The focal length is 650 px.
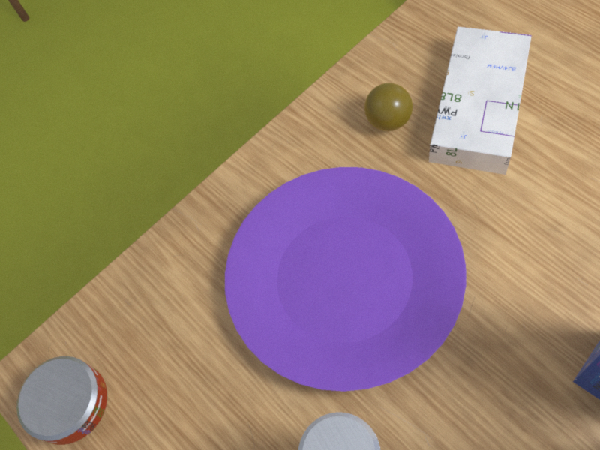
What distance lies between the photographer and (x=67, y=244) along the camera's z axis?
186.2 centimetres

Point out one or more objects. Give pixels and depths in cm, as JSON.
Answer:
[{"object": "ball", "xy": [388, 106], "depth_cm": 74.6}, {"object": "can", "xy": [61, 400], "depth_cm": 65.6}, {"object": "plate", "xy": [345, 278], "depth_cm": 70.9}, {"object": "box", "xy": [481, 100], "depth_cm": 74.9}]

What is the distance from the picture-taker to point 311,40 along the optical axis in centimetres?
208.7

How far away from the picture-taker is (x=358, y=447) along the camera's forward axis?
1.693ft

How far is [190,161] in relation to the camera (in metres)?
1.936

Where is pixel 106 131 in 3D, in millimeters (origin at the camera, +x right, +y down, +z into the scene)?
(-602, -290, 2028)

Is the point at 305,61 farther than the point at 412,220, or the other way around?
the point at 305,61

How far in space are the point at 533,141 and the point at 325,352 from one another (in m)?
0.346

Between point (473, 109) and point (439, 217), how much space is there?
0.137 meters

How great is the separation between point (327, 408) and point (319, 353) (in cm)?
5.5

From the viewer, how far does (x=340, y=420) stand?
527mm

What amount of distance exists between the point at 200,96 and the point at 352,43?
50.8cm

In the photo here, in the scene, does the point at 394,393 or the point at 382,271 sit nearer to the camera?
the point at 394,393

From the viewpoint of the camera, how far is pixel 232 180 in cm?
79.0

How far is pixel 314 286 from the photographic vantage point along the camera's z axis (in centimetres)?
70.9

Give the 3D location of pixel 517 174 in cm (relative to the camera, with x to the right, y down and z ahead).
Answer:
(24.7, -5.8, 74.3)

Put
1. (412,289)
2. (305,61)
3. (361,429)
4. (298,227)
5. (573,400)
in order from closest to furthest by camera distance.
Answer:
(361,429), (573,400), (412,289), (298,227), (305,61)

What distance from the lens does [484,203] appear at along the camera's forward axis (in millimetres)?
732
